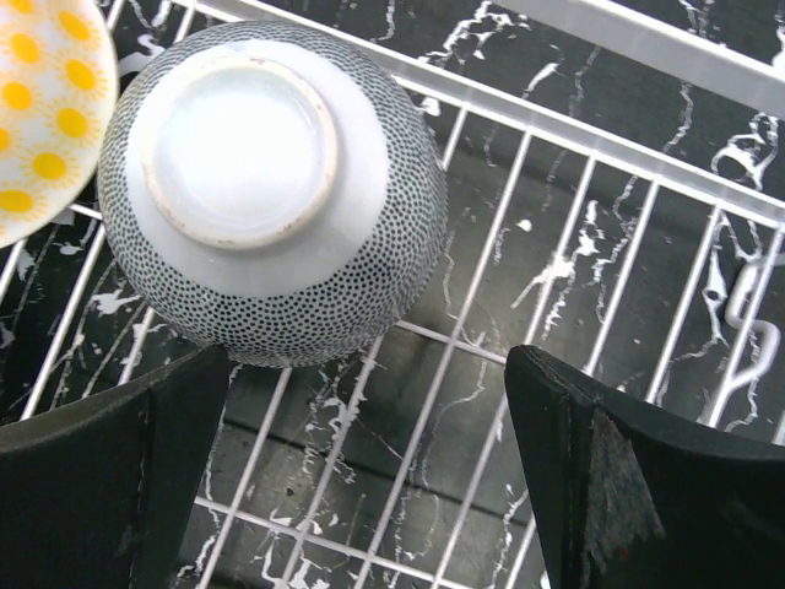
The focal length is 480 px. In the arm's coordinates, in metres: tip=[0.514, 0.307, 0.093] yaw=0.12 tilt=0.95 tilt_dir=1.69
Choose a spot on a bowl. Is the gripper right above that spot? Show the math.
Bowl: pixel (274, 184)
Where the gripper would land: (367, 351)
Error right in the picture ≈ -0.022 m
Error up in the picture ≈ 0.042 m
Picture right, in the arm's axes = (cos(yaw), sin(yaw)) = (cos(0.12), sin(0.12)) = (0.993, 0.120)
Picture up, in the arm's axes = (-sin(yaw), cos(yaw)) = (-0.120, 0.993)
Move = error right × picture right + error up × picture up = -0.022 × (0.993, 0.120) + 0.042 × (-0.120, 0.993) = (-0.027, 0.039) m
Target = tip + move = (0.514, 0.307) + (-0.027, 0.039) = (0.487, 0.346) m
Distance to move = √((-0.027)² + 0.039²) = 0.047 m
Lined up (within 0.02 m)? 0.047 ≥ 0.02, so no
